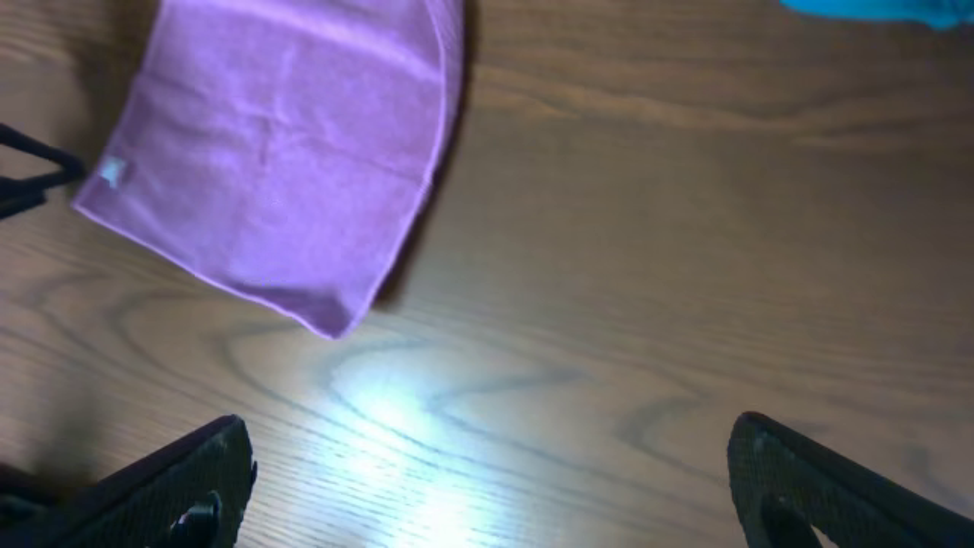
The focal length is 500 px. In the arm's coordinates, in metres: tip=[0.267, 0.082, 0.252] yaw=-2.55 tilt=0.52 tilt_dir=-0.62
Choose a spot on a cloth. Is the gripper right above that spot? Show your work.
Cloth: at (262, 177)
Where the gripper would land: (557, 342)
Gap right in the picture: about -0.238 m
Gap up in the picture: about 0.130 m
Picture right, in the arm's axes = (cos(yaw), sin(yaw)) = (cos(-2.55), sin(-2.55)) = (-0.830, -0.558)
Picture up, in the arm's axes = (-sin(yaw), cos(yaw)) = (0.558, -0.830)
Move = gap right * picture right + gap up * picture up = -0.238 * (-0.830, -0.558) + 0.130 * (0.558, -0.830) = (0.270, 0.025) m
New position = tip + move = (0.267, 0.082) + (0.270, 0.025) = (0.537, 0.107) m
Length of the move = sqrt(0.270^2 + 0.025^2) = 0.271 m
Lined up (within 0.02 m)? 0.271 >= 0.02, so no
